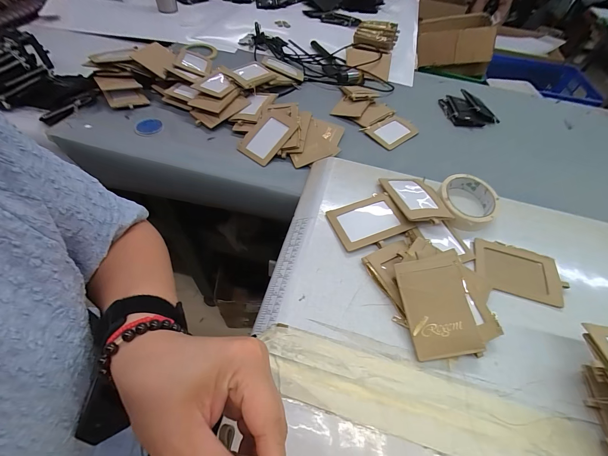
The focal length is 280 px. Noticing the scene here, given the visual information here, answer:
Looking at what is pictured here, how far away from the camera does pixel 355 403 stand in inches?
11.11

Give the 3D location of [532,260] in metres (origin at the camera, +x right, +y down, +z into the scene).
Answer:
(0.321, 0.045, 0.390)

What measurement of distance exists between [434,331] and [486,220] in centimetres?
20.3

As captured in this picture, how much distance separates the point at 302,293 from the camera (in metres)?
0.344

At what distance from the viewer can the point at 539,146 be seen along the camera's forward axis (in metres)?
0.705

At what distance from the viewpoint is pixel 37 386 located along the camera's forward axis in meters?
0.179

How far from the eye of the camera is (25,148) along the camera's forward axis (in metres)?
0.200

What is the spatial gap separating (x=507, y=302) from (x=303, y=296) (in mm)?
263

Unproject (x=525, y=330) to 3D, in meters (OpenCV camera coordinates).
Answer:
(0.271, 0.125, 0.340)

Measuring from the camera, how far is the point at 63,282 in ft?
0.679

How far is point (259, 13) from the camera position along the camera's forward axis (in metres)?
0.972

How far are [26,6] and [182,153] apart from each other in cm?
73.5

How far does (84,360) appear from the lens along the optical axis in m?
0.218

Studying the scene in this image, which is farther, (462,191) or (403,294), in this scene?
(462,191)

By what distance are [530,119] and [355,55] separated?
0.487 m

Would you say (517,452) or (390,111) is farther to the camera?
(390,111)

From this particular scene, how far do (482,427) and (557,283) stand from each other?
0.224m

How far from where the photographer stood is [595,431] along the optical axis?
0.282m

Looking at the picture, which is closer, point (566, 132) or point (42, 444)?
point (42, 444)

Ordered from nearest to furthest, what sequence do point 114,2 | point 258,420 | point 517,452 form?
point 258,420, point 517,452, point 114,2

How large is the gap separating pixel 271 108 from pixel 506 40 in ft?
6.738

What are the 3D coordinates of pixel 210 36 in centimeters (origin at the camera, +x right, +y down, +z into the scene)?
(-26.9, -55.2, 79.9)

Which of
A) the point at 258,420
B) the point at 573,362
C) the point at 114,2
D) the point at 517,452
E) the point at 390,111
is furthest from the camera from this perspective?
the point at 114,2
